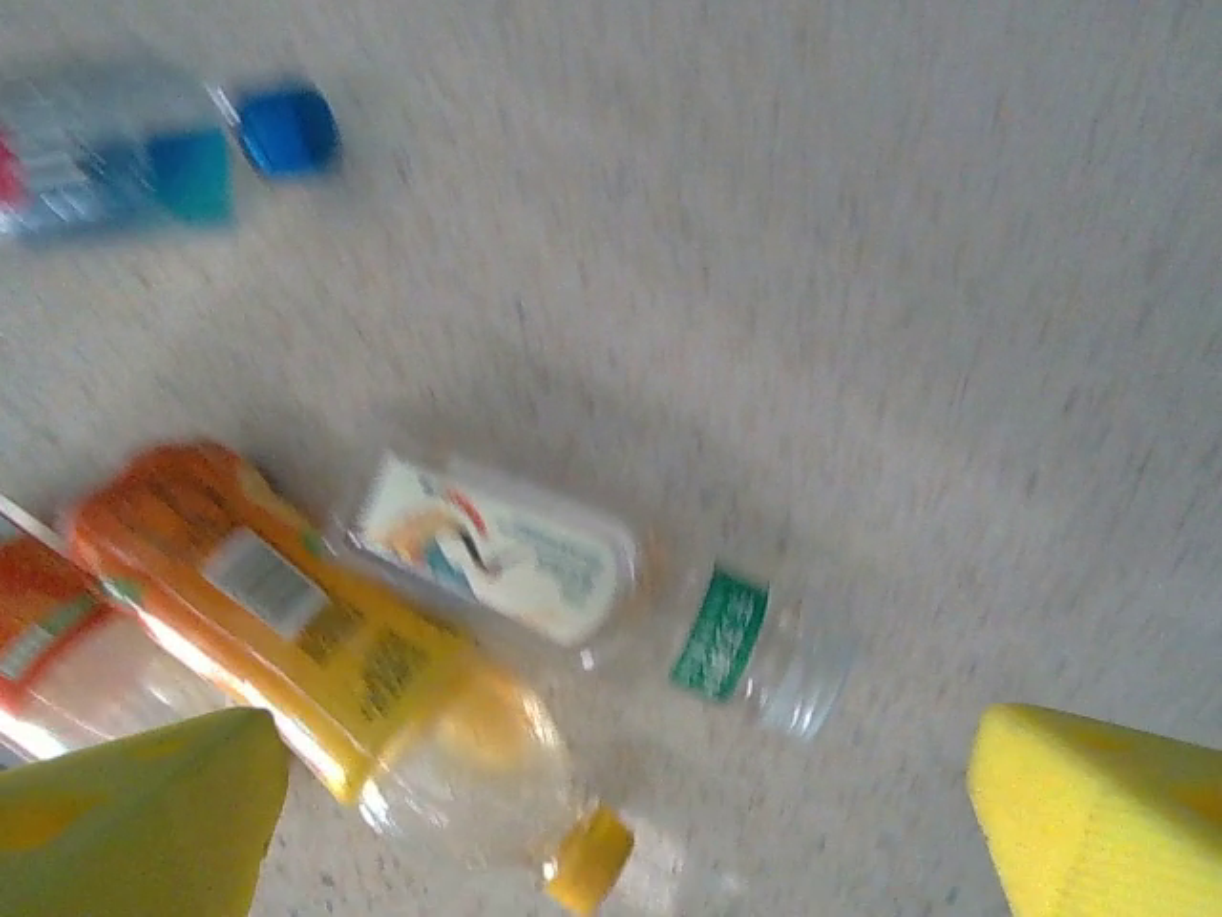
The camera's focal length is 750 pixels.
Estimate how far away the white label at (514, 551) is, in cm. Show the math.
Physical span ≈ 7.8 cm
Opposite edges: (371, 493), (617, 594)
Span in pixels = √((617 − 371)² + (594 − 493)²) = 266 px
Depth = focal length × physical span ÷ span in pixels = 750 × 7.8 ÷ 266 = 22.0 cm
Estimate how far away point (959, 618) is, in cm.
25.7
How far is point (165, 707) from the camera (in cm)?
28.9
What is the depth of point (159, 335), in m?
0.293
